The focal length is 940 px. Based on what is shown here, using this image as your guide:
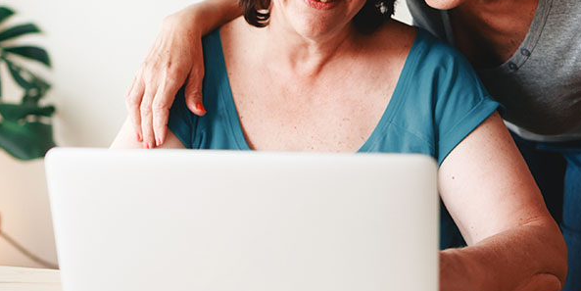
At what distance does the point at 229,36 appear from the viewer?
5.27ft

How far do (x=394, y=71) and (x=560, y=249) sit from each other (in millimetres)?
421

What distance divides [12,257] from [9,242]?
0.07m

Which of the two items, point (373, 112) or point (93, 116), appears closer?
point (373, 112)

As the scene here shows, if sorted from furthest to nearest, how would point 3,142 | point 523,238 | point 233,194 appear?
1. point 3,142
2. point 523,238
3. point 233,194

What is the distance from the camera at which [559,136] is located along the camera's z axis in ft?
6.25

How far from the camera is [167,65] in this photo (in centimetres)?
147

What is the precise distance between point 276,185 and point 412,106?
0.68 metres

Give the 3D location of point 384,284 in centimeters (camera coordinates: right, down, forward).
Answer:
(8, 13, 86)

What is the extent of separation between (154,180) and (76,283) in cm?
14

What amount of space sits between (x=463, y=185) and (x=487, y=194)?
52 mm

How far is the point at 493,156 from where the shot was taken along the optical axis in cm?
137

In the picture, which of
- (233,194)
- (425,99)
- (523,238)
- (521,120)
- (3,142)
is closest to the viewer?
(233,194)

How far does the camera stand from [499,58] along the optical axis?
1.64 metres

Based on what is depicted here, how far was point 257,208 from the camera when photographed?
840 mm

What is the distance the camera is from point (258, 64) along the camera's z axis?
5.15 ft

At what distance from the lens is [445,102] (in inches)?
57.2

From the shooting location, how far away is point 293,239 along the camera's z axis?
2.78 feet

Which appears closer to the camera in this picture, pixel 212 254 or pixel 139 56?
pixel 212 254

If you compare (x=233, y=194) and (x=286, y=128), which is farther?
(x=286, y=128)

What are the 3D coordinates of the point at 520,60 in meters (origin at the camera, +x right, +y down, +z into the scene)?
(0.38, -0.14, 1.58)

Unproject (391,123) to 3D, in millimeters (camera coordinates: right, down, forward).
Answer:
(157, -34, 1481)

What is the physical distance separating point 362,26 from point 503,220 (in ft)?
1.43
